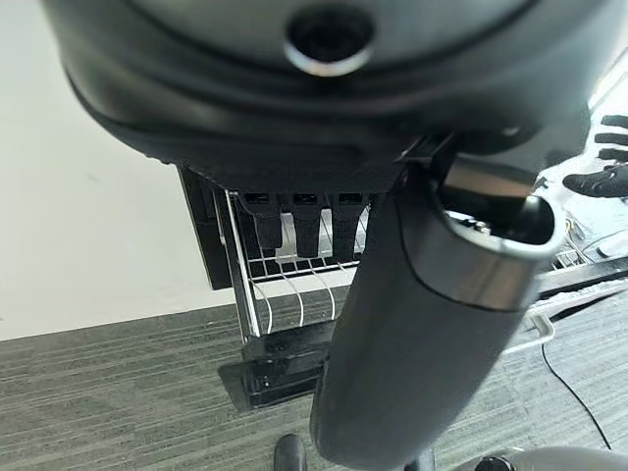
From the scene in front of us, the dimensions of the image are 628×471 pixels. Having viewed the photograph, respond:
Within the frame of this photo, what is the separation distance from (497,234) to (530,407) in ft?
3.265

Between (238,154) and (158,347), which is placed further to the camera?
(158,347)

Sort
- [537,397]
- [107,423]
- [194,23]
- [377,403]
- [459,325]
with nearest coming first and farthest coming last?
[194,23] → [459,325] → [377,403] → [107,423] → [537,397]

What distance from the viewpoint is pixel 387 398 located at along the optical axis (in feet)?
0.278

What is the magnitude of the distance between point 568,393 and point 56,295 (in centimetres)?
133.3

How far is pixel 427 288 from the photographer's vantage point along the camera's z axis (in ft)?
0.209

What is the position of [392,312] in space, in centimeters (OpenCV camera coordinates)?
(1.5, 1.5, 7.1)

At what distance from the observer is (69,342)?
0.666 metres

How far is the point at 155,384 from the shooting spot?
65.8 centimetres

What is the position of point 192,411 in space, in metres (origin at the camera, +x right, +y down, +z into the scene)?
(-0.294, 0.353, 0.645)

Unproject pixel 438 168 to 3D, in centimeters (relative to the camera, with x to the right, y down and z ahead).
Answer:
(2.3, -1.7, 6.2)

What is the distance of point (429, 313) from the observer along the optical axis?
0.217ft

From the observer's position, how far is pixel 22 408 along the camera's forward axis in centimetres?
58.6

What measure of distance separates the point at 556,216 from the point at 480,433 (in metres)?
0.894

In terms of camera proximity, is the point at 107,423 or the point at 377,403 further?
the point at 107,423

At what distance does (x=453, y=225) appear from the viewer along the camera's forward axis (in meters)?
0.059

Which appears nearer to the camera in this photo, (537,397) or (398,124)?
(398,124)

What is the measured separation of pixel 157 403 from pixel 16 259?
0.384 metres

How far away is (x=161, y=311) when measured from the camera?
746 millimetres

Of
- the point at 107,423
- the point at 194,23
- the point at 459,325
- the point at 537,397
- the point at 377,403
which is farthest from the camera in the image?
the point at 537,397

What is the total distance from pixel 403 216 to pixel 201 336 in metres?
0.775

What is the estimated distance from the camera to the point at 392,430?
9.1 centimetres

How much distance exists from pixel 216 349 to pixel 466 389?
0.740 meters
